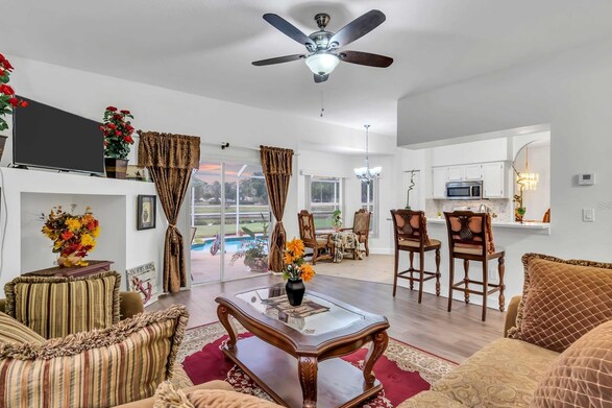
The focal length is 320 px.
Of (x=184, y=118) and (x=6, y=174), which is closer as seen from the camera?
(x=6, y=174)

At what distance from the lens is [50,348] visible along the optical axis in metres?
0.77

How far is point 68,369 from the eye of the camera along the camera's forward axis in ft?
2.41

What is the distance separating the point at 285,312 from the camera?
2328 mm

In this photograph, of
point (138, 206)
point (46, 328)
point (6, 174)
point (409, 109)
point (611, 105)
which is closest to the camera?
point (46, 328)

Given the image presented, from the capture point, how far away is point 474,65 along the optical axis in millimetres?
3659

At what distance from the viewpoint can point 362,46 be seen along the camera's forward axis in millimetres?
3212

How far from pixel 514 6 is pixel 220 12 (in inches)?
93.0

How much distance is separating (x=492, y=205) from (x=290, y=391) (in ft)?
20.8

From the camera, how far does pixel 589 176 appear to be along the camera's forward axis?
319 cm

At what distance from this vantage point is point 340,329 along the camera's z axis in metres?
2.01

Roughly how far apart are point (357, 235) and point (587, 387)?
21.7 feet

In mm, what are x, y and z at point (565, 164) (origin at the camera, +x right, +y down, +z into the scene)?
(2702, -412, 3347)

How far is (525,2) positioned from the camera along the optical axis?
2.50 meters

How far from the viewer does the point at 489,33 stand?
2.97 metres

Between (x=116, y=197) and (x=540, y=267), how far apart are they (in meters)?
4.14

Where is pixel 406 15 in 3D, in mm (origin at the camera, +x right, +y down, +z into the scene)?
(832, -1571, 2662)

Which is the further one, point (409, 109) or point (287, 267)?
point (409, 109)

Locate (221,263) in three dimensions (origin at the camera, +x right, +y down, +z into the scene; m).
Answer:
(-1.39, 0.98, 5.18)

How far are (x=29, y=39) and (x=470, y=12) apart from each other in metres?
4.02

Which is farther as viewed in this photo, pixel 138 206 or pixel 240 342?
pixel 138 206

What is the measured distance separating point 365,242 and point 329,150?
2317mm

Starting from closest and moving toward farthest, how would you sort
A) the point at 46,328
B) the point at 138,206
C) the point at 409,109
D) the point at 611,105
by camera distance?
the point at 46,328, the point at 611,105, the point at 138,206, the point at 409,109
